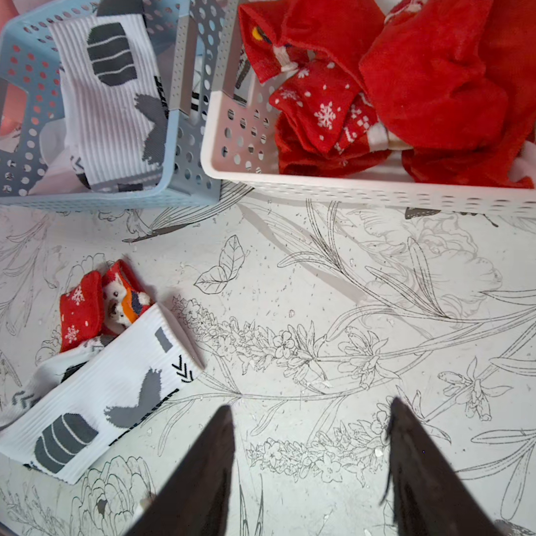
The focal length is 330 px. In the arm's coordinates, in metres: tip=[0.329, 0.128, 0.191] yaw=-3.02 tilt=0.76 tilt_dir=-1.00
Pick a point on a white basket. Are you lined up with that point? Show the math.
White basket: at (461, 196)
Spot straight below the gripper: (401, 352)
Error right in the image ≈ 0.047 m
Error up in the image ≈ 0.089 m
Image right, in the arm's axes = (cos(yaw), sin(yaw)) = (cos(-3.02), sin(-3.02)) = (-0.993, -0.121)
Image up, in the arm's axes = (-sin(yaw), cos(yaw)) = (0.121, -0.993)
Move = error right · image right + error up · image up = 0.047 · (-0.993, -0.121) + 0.089 · (0.121, -0.993) = (-0.036, -0.094) m
Goal = tip + move = (0.329, 0.128) + (-0.036, -0.094) = (0.293, 0.034) m
Distance to move = √((-0.036)² + (-0.094)²) = 0.101 m
Lined up (within 0.02 m)? 0.101 ≥ 0.02, so no
